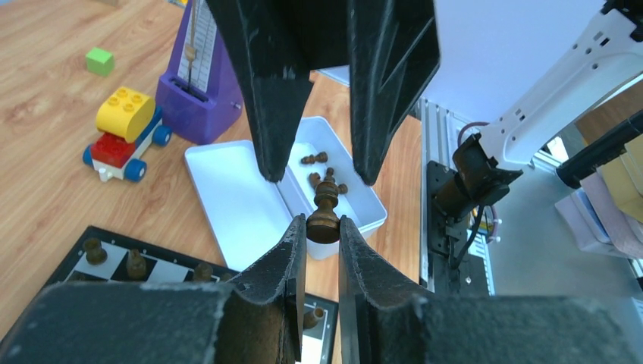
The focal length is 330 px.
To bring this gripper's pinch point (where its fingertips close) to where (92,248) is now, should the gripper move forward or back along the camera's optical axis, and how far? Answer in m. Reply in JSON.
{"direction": "forward", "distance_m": 0.144}

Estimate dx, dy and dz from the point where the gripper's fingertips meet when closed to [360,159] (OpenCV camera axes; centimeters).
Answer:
(1.4, -2.7, -2.0)

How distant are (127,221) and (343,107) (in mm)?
421

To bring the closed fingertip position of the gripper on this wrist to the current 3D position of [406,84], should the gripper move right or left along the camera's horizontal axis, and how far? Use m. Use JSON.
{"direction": "right", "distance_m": 0.039}

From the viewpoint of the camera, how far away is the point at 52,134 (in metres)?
0.389

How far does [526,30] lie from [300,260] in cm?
72.8

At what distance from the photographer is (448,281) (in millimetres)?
483

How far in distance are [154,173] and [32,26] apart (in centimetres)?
30.8

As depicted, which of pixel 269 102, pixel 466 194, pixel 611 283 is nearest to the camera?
pixel 269 102

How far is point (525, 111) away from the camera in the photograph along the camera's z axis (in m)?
0.405

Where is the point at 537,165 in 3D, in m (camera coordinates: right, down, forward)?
(0.508, -0.047, 0.788)

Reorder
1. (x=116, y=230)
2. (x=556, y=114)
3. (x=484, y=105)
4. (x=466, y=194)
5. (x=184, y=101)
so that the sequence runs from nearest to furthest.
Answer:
(x=116, y=230) → (x=556, y=114) → (x=184, y=101) → (x=466, y=194) → (x=484, y=105)

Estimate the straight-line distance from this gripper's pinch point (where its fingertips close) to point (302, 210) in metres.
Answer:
0.272

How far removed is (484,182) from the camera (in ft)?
1.517

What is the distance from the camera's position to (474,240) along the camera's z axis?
1.743 feet

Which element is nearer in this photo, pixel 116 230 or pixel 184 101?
pixel 116 230

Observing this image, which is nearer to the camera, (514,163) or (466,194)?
(514,163)

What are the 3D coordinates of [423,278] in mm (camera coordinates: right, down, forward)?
(138, 135, 471)

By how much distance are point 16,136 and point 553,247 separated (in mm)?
849

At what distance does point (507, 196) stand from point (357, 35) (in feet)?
2.152

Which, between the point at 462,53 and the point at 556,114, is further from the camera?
the point at 462,53

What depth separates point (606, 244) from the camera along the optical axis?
2.059 ft

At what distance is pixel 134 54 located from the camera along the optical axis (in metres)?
0.514

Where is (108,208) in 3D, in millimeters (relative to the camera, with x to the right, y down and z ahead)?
(-245, 27, 364)

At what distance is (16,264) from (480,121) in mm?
825

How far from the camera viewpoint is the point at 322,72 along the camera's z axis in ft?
2.219

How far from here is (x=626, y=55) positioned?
1.032ft
